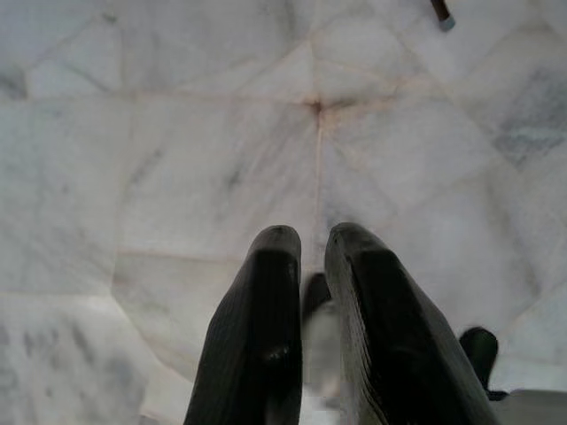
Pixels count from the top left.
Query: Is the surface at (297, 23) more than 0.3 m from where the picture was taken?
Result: yes
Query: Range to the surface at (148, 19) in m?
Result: 0.785 m
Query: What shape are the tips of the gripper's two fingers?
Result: The fingertips are rounded.
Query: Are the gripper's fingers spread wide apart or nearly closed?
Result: The gripper is nearly closed, with only a narrow gap between its fingertips.
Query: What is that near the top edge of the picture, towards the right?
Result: It is the end of a thin, dark brown rod-like object with a greyish tip.
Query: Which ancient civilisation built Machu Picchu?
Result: Machu Picchu was built by the Inca civilisation in the 15th century.
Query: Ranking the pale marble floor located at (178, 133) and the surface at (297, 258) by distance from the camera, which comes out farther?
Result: the pale marble floor located at (178, 133)
